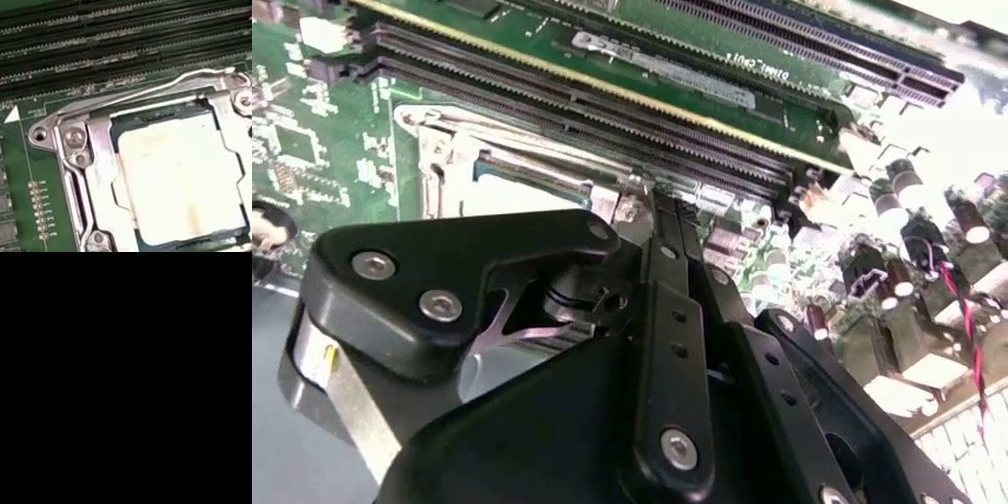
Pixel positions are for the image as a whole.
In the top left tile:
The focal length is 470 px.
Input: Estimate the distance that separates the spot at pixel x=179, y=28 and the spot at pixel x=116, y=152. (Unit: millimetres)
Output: Approximately 60 millimetres
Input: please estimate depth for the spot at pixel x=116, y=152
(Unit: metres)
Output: Approximately 0.179 metres
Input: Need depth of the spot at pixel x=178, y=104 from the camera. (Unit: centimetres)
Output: Approximately 18.9 centimetres
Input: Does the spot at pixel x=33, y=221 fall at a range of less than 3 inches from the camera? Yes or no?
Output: No
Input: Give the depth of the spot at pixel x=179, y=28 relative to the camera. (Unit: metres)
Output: Approximately 0.198 metres
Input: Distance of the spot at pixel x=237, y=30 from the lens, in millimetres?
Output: Approximately 202 millimetres
